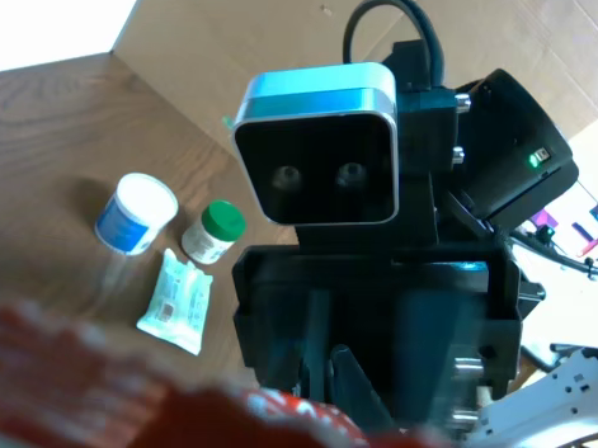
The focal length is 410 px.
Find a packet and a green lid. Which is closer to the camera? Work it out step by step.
Packet: at (172, 321), depth ≈ 51.0 cm
Green lid: at (222, 218), depth ≈ 60.9 cm
Comparison: 51.0 < 60.9
Closer to the camera: packet
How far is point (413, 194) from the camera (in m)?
0.13
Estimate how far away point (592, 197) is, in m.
2.49
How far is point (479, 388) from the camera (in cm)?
15.5
